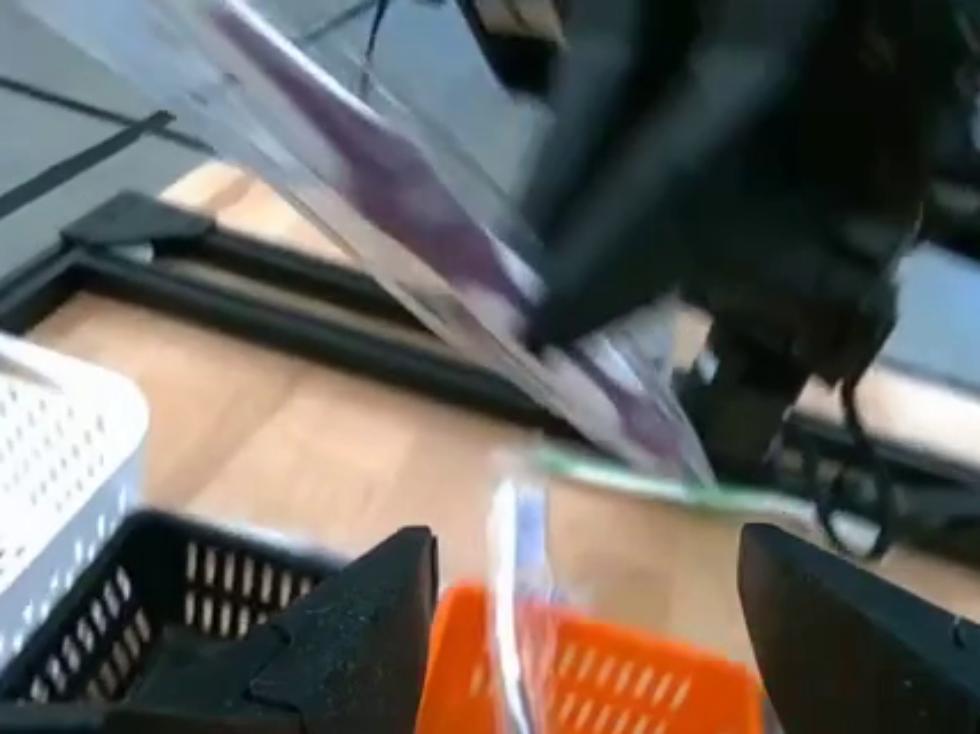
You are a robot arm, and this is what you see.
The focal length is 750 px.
On which side, left or right, of the fingers is the orange basket near 648,703?
A. left
B. right
Answer: B
What is the up/down distance the TCP must travel in the tool frame to align with the orange basket near 648,703?
A. 13.1 cm up
B. 13.1 cm down
Answer: B
From the tips of the fingers, how far forward along the approach axis is the orange basket near 648,703?
A. 11.9 cm
B. 5.4 cm
Answer: A
